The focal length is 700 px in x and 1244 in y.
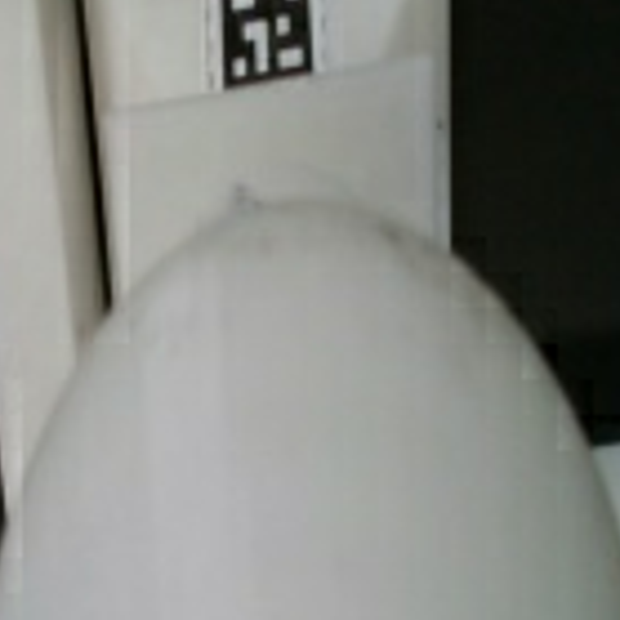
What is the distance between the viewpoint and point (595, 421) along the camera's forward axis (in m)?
0.197

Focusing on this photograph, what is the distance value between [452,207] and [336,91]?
73 millimetres

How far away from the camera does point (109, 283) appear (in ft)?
0.583

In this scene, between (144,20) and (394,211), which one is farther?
(144,20)

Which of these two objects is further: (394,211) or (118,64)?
(118,64)

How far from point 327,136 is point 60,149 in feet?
0.215

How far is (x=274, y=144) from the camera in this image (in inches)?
4.80

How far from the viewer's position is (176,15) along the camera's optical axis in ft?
0.545

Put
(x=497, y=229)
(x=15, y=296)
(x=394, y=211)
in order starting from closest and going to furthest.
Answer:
(x=394, y=211), (x=15, y=296), (x=497, y=229)

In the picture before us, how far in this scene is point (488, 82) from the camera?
181 mm

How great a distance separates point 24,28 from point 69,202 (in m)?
0.024

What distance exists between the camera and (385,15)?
0.539 feet

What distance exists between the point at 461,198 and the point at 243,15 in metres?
0.062

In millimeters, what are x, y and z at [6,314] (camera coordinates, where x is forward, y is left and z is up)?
(153, 68, -1)

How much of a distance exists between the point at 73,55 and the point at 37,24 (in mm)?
19

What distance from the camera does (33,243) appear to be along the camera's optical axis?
15.1 centimetres

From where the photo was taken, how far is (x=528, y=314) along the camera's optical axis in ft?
0.629

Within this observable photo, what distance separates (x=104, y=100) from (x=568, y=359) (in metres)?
0.126

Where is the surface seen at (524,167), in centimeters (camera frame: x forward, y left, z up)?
(18.5, -5.4, 2.0)

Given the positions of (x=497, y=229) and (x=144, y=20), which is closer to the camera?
(x=144, y=20)

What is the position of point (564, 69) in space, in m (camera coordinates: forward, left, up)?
(0.182, -0.062, 0.033)

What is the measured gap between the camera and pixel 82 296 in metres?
0.161

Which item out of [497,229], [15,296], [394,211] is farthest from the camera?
[497,229]
